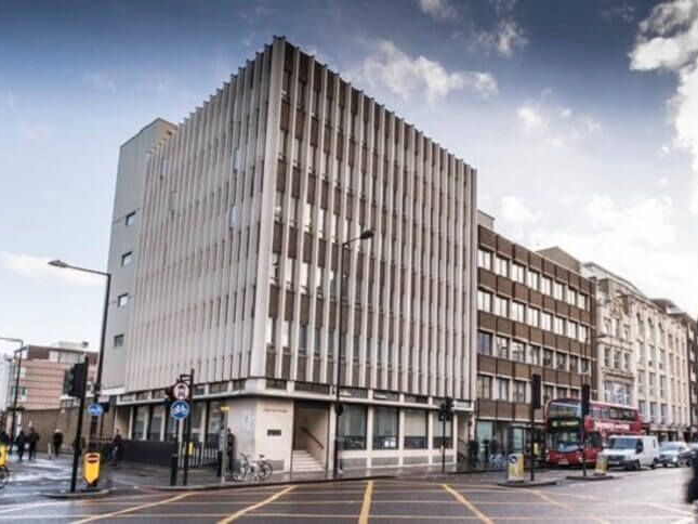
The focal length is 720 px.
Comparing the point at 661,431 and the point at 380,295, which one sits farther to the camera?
the point at 661,431

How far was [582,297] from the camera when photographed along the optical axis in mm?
65810

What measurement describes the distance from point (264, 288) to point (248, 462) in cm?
889

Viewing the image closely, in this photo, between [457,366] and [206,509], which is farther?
[457,366]

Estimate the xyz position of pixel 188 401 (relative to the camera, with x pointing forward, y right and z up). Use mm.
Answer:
(24519, -5434, -4717)

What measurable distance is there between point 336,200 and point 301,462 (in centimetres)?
1403

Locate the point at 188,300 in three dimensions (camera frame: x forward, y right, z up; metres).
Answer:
(40.96, -9.08, -2.18)

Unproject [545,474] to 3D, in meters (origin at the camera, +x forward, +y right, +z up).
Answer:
(35.13, 9.62, -10.38)

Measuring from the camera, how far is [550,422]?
1719 inches

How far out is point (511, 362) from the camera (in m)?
53.5

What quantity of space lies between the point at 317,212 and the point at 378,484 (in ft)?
52.3

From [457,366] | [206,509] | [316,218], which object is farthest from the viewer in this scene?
[457,366]

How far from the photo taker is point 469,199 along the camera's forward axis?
5111 centimetres

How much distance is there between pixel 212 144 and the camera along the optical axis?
42.2 meters

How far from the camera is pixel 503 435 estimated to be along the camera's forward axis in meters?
52.0

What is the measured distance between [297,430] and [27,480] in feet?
49.5

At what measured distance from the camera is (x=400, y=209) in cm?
4441

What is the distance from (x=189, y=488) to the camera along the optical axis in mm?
23783

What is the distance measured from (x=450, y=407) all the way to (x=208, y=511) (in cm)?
2236

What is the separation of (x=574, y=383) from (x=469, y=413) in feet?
59.9

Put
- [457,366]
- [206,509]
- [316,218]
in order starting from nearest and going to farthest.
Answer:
1. [206,509]
2. [316,218]
3. [457,366]

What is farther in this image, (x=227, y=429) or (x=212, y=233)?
(x=212, y=233)

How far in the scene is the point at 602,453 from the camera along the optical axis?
138 ft
